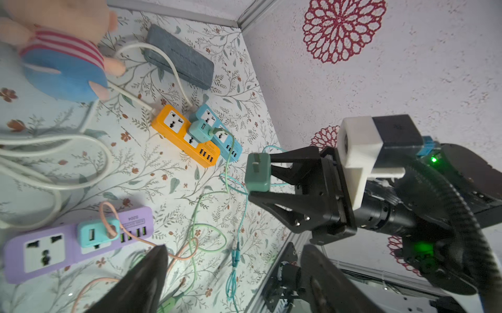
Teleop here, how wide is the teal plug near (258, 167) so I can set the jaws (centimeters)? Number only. 2.8
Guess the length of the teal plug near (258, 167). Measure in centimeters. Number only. 4.1
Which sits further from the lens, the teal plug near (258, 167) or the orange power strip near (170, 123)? orange power strip
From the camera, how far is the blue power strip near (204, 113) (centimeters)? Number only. 40.1
